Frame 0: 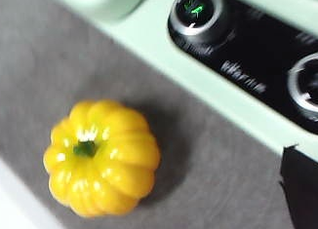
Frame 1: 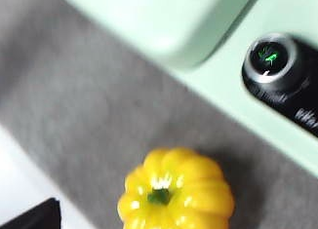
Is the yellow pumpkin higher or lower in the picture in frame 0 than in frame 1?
higher
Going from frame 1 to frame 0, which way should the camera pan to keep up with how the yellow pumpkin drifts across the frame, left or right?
left
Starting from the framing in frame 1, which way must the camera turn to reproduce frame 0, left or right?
right
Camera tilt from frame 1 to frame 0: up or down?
down
